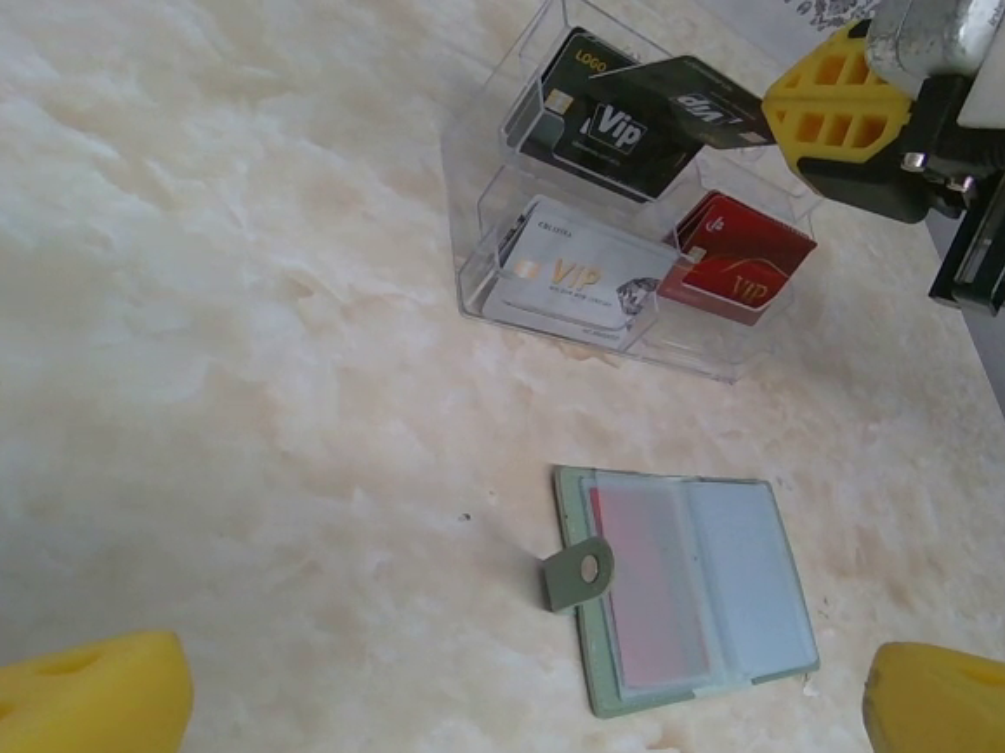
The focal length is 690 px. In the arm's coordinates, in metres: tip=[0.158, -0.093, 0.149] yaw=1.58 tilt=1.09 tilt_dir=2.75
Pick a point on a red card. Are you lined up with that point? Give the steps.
Red card: at (648, 582)
Going straight down, the gripper lands at: (237, 730)
Error right in the picture: about 0.163 m
Error up in the picture: about 0.069 m
Picture right, in the arm's axes = (cos(yaw), sin(yaw)) = (cos(1.58), sin(1.58)) = (-0.009, 1.000)
Picture up, in the arm's axes = (-sin(yaw), cos(yaw)) = (-1.000, -0.009)
Move = error right * picture right + error up * picture up = 0.163 * (-0.009, 1.000) + 0.069 * (-1.000, -0.009) = (-0.070, 0.162) m
Target = tip + move = (0.158, -0.093) + (-0.070, 0.162) = (0.088, 0.069) m
Length of the move = sqrt((-0.070)^2 + 0.162^2) = 0.176 m
Lined up (within 0.02 m)? 0.176 >= 0.02, so no
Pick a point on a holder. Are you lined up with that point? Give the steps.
Holder: at (752, 575)
Going straight down, the gripper lands at: (237, 730)
Error right in the picture: about 0.236 m
Error up in the picture: about 0.083 m
Picture right, in the arm's axes = (cos(yaw), sin(yaw)) = (cos(1.58), sin(1.58)) = (-0.009, 1.000)
Picture up, in the arm's axes = (-sin(yaw), cos(yaw)) = (-1.000, -0.009)
Move = error right * picture right + error up * picture up = 0.236 * (-0.009, 1.000) + 0.083 * (-1.000, -0.009) = (-0.085, 0.235) m
Target = tip + move = (0.158, -0.093) + (-0.085, 0.235) = (0.073, 0.142) m
Length of the move = sqrt((-0.085)^2 + 0.235^2) = 0.250 m
Lined up (within 0.02 m)? 0.250 >= 0.02, so no
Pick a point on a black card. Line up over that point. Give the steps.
Black card: at (683, 96)
Going straight down, the gripper lands at: (237, 730)
Error right in the picture: about 0.098 m
Error up in the picture: about 0.234 m
Picture right, in the arm's axes = (cos(yaw), sin(yaw)) = (cos(1.58), sin(1.58)) = (-0.009, 1.000)
Picture up, in the arm's axes = (-sin(yaw), cos(yaw)) = (-1.000, -0.009)
Move = error right * picture right + error up * picture up = 0.098 * (-0.009, 1.000) + 0.234 * (-1.000, -0.009) = (-0.235, 0.096) m
Target = tip + move = (0.158, -0.093) + (-0.235, 0.096) = (-0.077, 0.003) m
Length of the move = sqrt((-0.235)^2 + 0.096^2) = 0.254 m
Lined up to begin with (within 0.02 m)? 0.254 >= 0.02, so no
